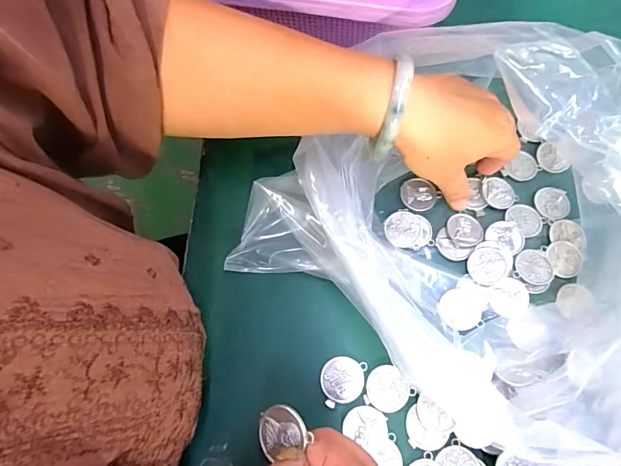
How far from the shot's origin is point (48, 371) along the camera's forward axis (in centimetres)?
16.2

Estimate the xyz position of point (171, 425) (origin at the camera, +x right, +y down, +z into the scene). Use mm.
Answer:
(-68, 95, 207)

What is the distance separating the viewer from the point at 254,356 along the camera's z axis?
0.293 m

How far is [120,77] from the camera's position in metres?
0.225

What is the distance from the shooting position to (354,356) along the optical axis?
283mm

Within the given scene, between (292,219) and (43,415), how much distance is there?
0.185 metres

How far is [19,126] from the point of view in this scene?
0.641 feet

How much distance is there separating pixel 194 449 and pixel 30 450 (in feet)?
0.435

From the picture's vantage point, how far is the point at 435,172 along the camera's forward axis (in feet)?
0.878

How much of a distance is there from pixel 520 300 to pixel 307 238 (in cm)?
16.3

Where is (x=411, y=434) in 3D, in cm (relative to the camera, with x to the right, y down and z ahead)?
(6.7, 13.2, 26.1)

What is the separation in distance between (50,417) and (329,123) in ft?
0.649

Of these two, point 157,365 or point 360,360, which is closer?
point 157,365

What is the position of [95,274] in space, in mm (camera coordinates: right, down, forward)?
(-91, 18, 183)

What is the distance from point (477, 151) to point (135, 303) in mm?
221

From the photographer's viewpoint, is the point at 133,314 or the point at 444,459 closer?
the point at 133,314

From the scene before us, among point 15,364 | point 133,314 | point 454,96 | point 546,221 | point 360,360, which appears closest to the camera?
point 15,364

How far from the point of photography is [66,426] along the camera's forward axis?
16.6 centimetres

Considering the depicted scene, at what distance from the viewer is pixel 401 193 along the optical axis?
0.326 meters

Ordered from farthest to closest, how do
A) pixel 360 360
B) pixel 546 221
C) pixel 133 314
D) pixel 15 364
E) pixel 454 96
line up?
pixel 546 221
pixel 360 360
pixel 454 96
pixel 133 314
pixel 15 364

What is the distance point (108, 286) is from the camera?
0.186 m

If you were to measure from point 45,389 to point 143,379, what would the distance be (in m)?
0.038

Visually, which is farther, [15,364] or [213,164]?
[213,164]
